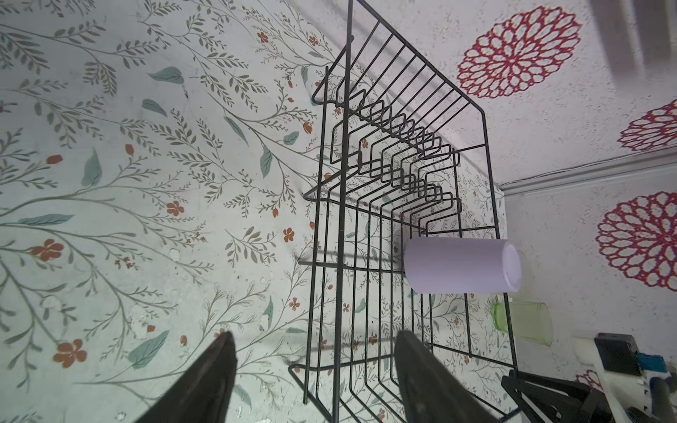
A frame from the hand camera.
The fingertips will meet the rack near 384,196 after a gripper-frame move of 121 mm to the right, 80 mm down and 321 mm forward.
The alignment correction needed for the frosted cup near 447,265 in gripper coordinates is 183 mm to the right and 124 mm down.
